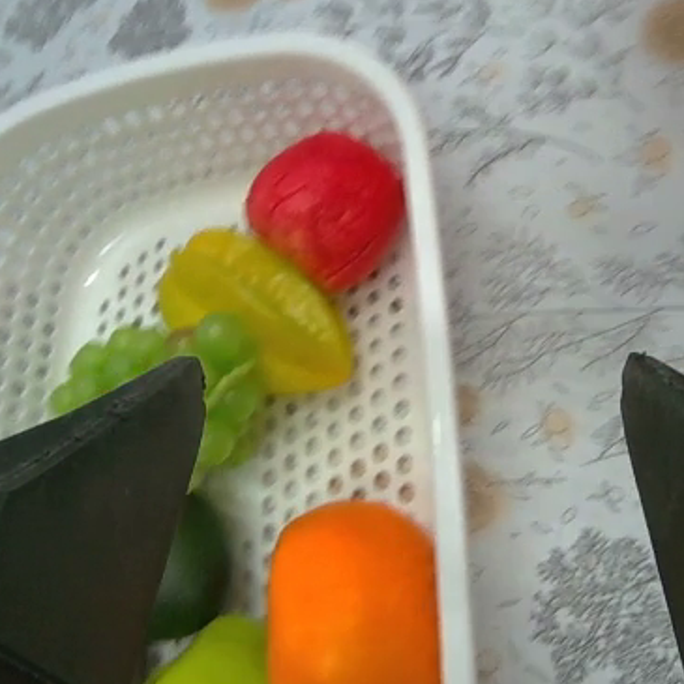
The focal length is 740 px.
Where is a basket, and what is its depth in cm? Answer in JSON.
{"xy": [53, 222], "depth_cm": 35.1}
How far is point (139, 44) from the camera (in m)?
0.450
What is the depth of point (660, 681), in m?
0.266
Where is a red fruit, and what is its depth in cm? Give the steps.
Position in the image: (328, 199)
Edge pixels: (272, 159), (387, 249)
Apparent size = sqrt((387 - 272)**2 + (249 - 159)**2) = 146 px
True size ~ 6.1 cm
Distance from the camera = focal length * true size / apparent size = 740 * 6.1 / 146 = 30.9 cm
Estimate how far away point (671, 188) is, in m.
0.326
